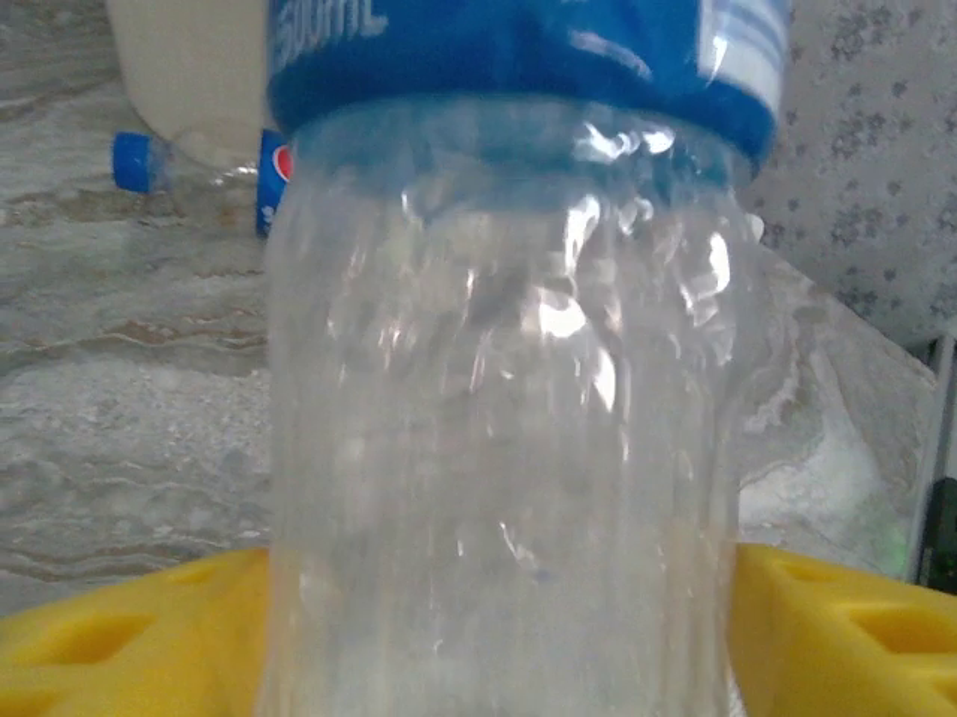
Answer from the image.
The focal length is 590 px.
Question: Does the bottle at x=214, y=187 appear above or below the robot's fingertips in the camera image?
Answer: Above

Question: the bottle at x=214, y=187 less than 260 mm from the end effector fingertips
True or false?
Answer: False

